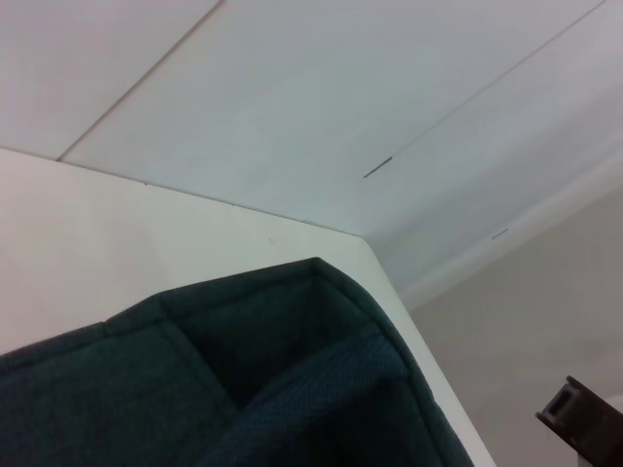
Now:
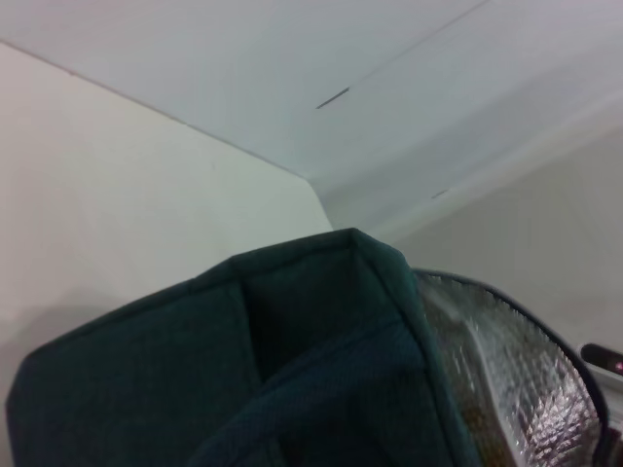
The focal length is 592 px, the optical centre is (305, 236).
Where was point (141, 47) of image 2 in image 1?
[203, 154]
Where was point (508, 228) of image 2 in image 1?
[575, 260]
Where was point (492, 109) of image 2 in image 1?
[539, 154]
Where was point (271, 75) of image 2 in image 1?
[318, 158]
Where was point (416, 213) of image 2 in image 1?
[476, 253]
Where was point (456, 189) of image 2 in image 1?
[515, 227]
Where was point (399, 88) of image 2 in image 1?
[441, 150]
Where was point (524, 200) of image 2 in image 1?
[588, 232]
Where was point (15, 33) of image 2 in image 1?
[100, 159]
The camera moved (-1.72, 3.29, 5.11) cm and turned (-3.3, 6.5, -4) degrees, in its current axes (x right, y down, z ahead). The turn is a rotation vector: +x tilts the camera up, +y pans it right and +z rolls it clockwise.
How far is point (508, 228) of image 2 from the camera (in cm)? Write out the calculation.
Same point in image 1: (575, 260)
Lens distortion: small
With the camera's turn undone = (575, 260) rotated by (3.3, -6.5, 4) degrees = (496, 241)
Parallax in y = 241 - 228 = 13 px
Pixels from centre = 241 - 236 = 5 px
Depth = (focal length * move down - pixels from centre * move ahead) / parallax = (592 * 3.29 - 5 * 5.11) / 13 = (1947.68 - 25.55) / 13 = 1922.13 / 13 = 147.9 cm
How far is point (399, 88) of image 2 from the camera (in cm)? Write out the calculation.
Same point in image 1: (441, 150)
Lens distortion: small
With the camera's turn undone = (441, 150) rotated by (3.3, -6.5, 4) degrees = (380, 124)
Parallax in y = 124 - 88 = 36 px
Pixels from centre = 124 - 236 = -112 px
Depth = (focal length * move down - pixels from centre * move ahead) / parallax = (592 * 3.29 - (-112) * 5.11) / 36 = (1947.68 - (-572.32)) / 36 = 2520 / 36 = 70.0 cm
